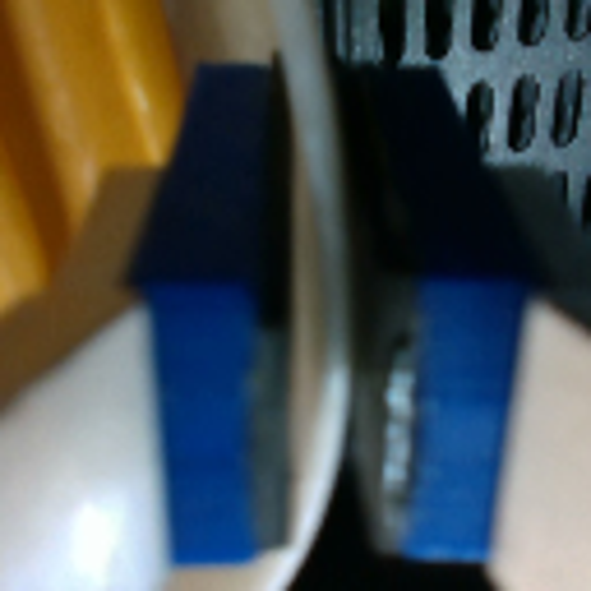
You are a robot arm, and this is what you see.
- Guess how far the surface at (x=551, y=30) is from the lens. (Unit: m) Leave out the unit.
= 0.244
